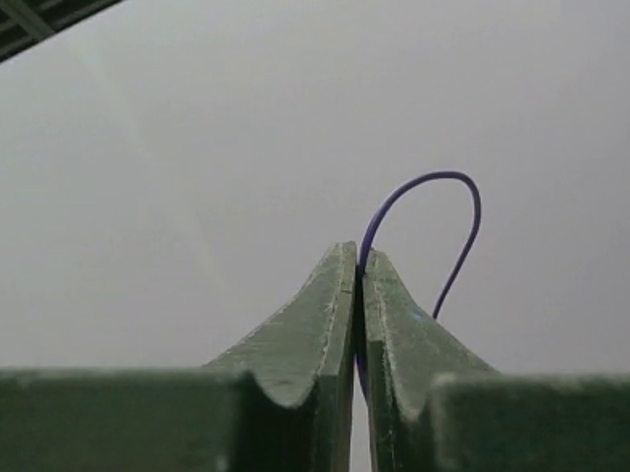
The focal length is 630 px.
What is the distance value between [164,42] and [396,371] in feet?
1.98

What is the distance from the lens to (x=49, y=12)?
2.45 m

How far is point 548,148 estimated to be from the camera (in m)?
0.62

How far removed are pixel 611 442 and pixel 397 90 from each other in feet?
2.01

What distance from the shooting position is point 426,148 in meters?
0.62

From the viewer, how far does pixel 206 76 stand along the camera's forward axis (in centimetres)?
62.0

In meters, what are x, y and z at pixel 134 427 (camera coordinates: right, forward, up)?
(-0.009, 0.034, -0.010)

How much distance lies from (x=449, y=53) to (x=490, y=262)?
0.21m

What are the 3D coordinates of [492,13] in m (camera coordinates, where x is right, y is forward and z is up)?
(0.184, 0.626, 0.231)

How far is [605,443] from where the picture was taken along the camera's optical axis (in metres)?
0.03

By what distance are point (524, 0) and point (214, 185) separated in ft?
1.22

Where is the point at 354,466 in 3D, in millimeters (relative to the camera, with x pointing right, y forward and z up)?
(7, 111, -39)

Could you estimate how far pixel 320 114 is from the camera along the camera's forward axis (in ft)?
2.03

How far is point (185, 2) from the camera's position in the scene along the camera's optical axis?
0.62 meters

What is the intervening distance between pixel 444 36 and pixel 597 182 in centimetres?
21.6

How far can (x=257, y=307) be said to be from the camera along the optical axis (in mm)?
607

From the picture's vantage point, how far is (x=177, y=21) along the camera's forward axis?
623 mm

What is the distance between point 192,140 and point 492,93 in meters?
0.30
